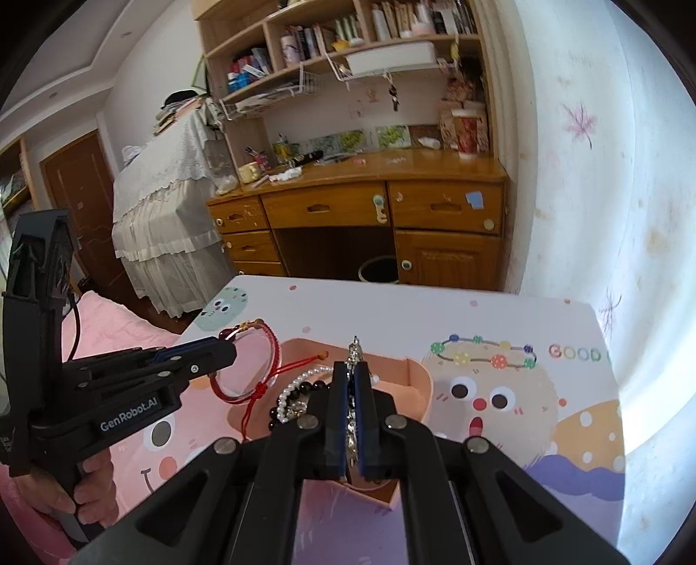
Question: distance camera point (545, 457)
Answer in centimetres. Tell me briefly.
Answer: Point (545, 457) has a depth from the camera of 16.4 centimetres.

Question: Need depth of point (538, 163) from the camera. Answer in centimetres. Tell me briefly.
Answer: Along the camera's viewing axis, point (538, 163) is 28.3 centimetres out.

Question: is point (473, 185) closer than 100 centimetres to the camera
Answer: yes

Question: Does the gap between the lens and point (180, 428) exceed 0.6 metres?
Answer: no

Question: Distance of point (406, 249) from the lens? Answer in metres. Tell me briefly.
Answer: Point (406, 249) has a depth from the camera of 0.838 metres.

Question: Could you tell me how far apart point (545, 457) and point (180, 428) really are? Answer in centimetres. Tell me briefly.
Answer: Going straight from point (545, 457) to point (180, 428) covers 41.9 centimetres.

